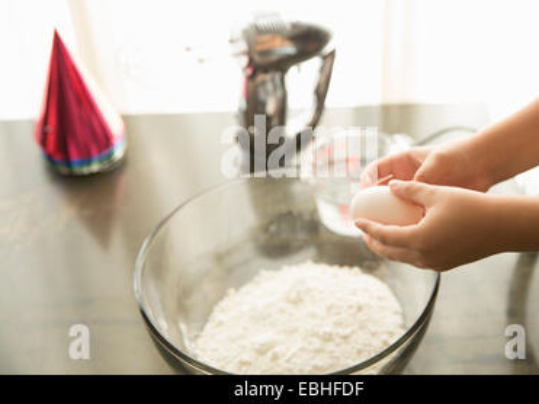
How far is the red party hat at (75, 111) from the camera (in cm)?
90.6
